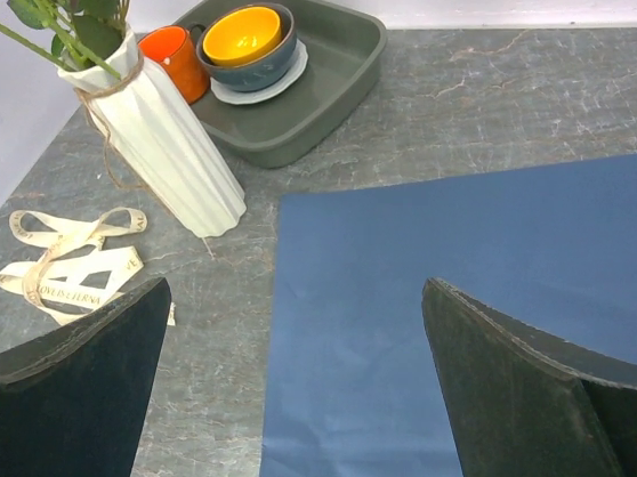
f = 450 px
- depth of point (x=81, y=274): 542 mm
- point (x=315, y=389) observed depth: 405 mm
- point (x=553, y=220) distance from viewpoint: 435 mm
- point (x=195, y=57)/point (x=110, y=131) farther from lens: point (x=195, y=57)
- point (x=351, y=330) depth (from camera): 427 mm
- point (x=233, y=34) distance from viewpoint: 604 mm
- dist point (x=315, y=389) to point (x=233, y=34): 478 mm
